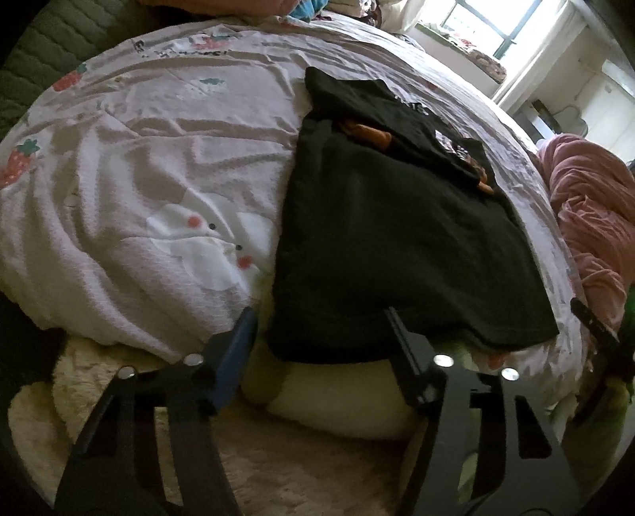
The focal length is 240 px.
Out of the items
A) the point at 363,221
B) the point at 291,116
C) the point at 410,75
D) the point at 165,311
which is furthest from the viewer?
the point at 410,75

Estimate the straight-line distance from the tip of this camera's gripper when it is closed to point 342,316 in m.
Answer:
0.015

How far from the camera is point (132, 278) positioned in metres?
0.113

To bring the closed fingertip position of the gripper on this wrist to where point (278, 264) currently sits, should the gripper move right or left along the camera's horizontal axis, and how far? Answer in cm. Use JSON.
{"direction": "left", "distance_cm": 2.4}

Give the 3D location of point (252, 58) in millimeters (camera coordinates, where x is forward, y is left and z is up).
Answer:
(313, 112, 337)

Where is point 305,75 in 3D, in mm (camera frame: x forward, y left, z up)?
(316, 18, 283)

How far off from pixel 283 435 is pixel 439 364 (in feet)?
0.357

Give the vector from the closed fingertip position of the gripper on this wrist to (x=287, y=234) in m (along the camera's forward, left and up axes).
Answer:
(0.033, 0.020, 0.047)

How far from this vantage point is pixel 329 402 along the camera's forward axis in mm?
121

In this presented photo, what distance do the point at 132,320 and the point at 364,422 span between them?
0.149 meters

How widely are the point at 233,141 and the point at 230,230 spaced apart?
0.315 feet

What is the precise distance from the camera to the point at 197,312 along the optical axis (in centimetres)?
12.2

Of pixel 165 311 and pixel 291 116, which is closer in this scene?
pixel 165 311

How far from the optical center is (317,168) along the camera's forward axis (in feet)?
0.665

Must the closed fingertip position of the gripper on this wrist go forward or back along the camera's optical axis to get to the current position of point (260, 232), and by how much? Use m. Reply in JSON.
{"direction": "forward", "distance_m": 0.034}

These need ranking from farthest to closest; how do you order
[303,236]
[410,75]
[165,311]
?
[410,75]
[303,236]
[165,311]

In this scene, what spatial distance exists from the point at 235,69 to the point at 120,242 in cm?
32.6

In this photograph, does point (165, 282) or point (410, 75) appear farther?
point (410, 75)

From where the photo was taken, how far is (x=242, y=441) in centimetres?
11.0

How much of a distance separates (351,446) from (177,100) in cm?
38.0

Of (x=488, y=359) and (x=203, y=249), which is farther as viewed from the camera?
(x=488, y=359)

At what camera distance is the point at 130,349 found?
0.358ft

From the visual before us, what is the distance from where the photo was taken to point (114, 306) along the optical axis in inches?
4.08

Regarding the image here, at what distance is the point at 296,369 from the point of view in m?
0.127

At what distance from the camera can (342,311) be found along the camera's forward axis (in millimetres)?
139

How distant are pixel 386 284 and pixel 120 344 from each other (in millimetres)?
182

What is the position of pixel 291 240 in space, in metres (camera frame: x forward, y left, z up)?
(0.160, 0.017, 0.008)
